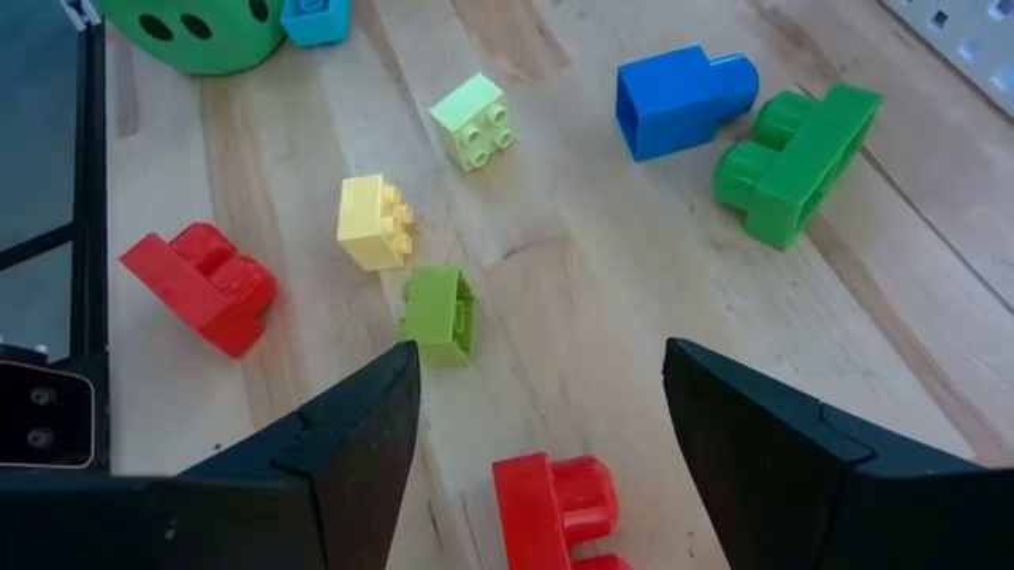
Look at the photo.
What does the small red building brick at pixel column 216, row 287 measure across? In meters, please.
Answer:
To fit around the small red building brick at pixel column 216, row 287, the fingers should spread 0.04 meters.
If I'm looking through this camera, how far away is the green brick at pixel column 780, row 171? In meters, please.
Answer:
The distance from the camera to the green brick at pixel column 780, row 171 is 0.20 meters.
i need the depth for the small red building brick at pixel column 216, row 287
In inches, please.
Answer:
The camera sees the small red building brick at pixel column 216, row 287 at a depth of 9 inches.
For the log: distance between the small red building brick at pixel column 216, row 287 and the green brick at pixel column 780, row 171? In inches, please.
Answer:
Between the small red building brick at pixel column 216, row 287 and the green brick at pixel column 780, row 171, the distance is 9 inches.
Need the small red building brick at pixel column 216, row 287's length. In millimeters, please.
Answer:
Taking its longest dimension, the small red building brick at pixel column 216, row 287 measures about 66 millimeters.
